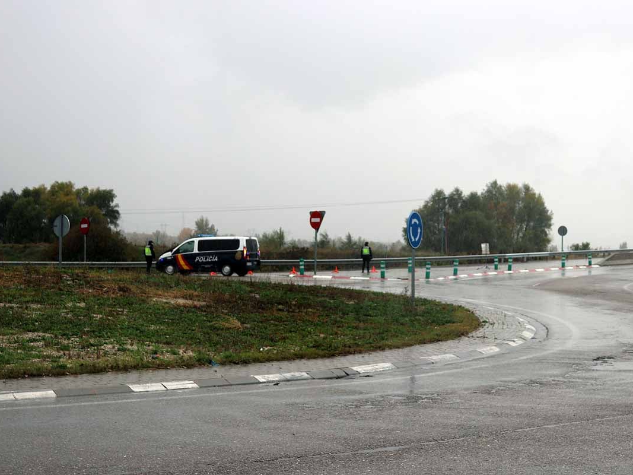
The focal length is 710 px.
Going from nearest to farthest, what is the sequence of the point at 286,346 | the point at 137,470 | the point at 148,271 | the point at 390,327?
the point at 137,470 < the point at 286,346 < the point at 390,327 < the point at 148,271

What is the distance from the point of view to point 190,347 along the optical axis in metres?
11.5

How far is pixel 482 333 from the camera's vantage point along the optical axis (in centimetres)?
1502

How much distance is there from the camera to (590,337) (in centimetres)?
1467

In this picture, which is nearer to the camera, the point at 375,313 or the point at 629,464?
the point at 629,464

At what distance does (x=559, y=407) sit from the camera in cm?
724

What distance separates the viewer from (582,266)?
147ft

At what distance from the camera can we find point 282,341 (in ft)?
41.9

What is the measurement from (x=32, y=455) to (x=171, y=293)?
43.2ft

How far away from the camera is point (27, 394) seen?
790 cm

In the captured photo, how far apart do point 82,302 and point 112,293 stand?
73.9 inches

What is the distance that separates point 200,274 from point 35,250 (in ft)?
112

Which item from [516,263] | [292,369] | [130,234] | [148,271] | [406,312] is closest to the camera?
[292,369]

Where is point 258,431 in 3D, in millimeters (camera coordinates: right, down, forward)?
(-509, 1702, 6238)

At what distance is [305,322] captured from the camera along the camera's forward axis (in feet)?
50.0

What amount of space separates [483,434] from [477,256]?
4206 cm

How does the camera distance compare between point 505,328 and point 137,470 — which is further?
point 505,328

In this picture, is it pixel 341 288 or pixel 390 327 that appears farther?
pixel 341 288

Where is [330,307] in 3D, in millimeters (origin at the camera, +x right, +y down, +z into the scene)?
(361, 1762, 17949)

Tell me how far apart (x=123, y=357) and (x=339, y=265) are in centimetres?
3581

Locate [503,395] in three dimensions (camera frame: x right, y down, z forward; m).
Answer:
(2.13, 1.80, 8.07)

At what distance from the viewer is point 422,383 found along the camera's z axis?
29.8 ft

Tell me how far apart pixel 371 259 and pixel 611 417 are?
3604 cm
